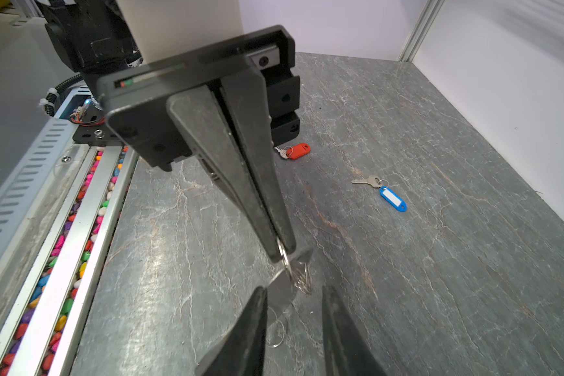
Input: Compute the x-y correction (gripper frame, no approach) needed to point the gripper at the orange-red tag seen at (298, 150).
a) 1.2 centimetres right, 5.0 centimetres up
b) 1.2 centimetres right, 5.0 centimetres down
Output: b
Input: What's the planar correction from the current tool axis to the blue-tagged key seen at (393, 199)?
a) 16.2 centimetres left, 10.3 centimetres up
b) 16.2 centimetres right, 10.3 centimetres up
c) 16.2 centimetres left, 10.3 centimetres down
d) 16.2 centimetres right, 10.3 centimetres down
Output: d
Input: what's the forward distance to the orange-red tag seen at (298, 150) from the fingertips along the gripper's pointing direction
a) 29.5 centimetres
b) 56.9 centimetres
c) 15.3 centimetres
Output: a
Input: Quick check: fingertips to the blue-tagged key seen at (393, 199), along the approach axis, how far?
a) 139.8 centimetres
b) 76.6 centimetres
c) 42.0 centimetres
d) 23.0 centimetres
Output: d
